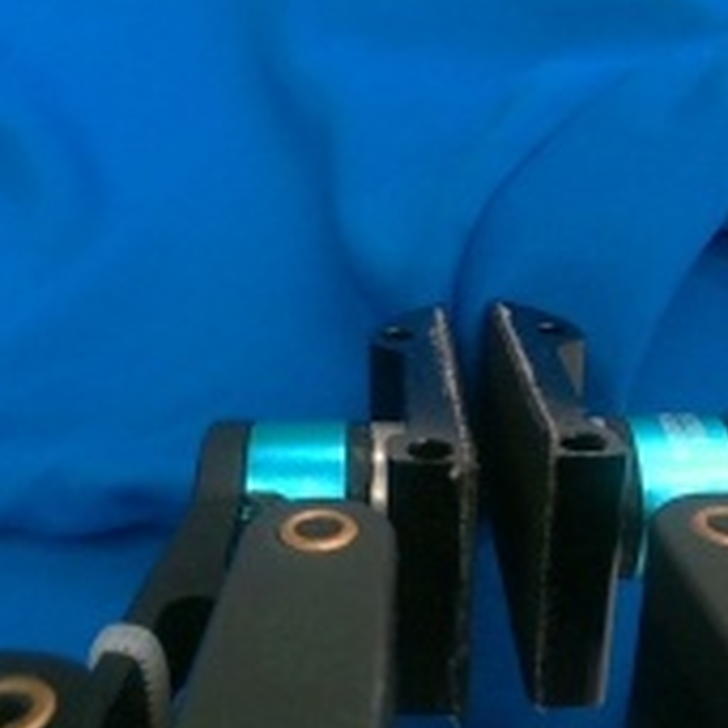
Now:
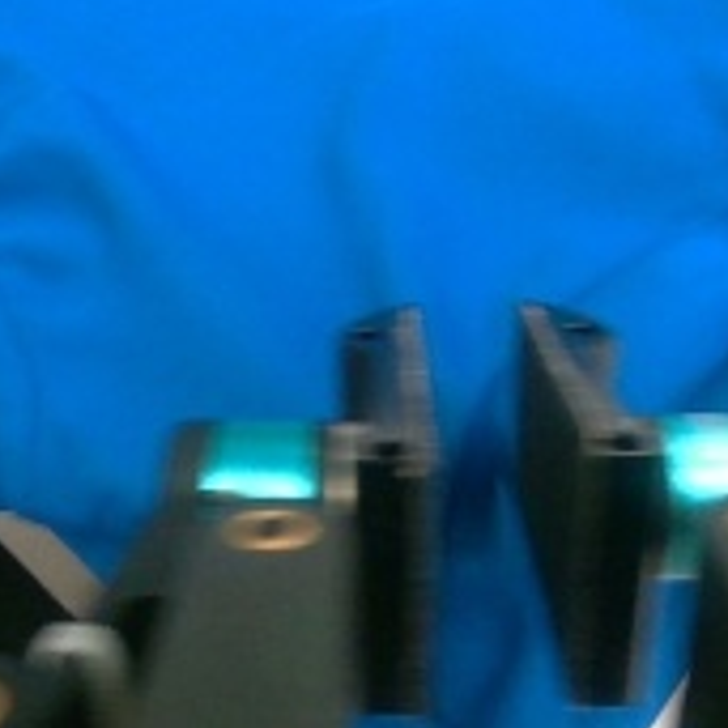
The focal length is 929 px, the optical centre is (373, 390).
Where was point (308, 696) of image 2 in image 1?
on the gripper
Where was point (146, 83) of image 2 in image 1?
out of view
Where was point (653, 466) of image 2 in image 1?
on the gripper
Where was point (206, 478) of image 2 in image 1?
on the gripper
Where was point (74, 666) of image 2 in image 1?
on the gripper
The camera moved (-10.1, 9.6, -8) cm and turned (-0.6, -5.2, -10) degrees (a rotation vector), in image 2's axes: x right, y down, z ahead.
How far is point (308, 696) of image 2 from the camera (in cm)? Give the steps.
Match in image 1: it moves with the camera, so can't triangulate
Estimated depth ~ 5.6 cm
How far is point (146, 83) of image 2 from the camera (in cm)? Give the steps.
Match in image 1: out of view, so can't triangulate
Estimated depth ~ 19.3 cm
